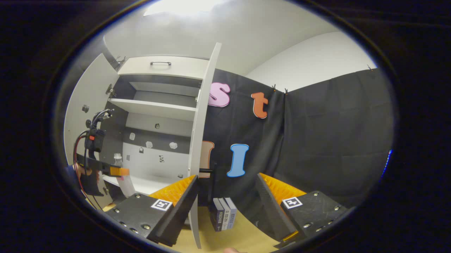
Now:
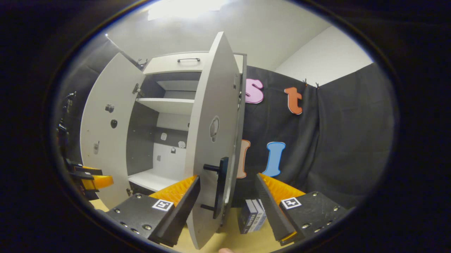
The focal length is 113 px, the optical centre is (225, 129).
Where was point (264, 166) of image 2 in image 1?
[228, 166]
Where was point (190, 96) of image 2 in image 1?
[162, 98]
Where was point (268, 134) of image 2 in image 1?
[232, 137]
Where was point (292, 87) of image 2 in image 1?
[259, 92]
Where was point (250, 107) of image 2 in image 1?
[215, 110]
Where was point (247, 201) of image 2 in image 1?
[214, 199]
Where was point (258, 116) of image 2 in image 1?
[223, 119]
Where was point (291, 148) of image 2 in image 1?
[255, 150]
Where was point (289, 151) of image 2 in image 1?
[253, 153]
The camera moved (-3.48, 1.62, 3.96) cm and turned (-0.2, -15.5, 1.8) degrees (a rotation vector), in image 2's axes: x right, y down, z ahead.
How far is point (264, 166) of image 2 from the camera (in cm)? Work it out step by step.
Same point in image 1: (228, 166)
Lens distortion: too large to triangulate
Estimated depth ≈ 79.1 cm
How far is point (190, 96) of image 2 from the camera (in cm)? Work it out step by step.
Same point in image 1: (162, 98)
Lens distortion: too large to triangulate
Estimated depth ≈ 70.1 cm
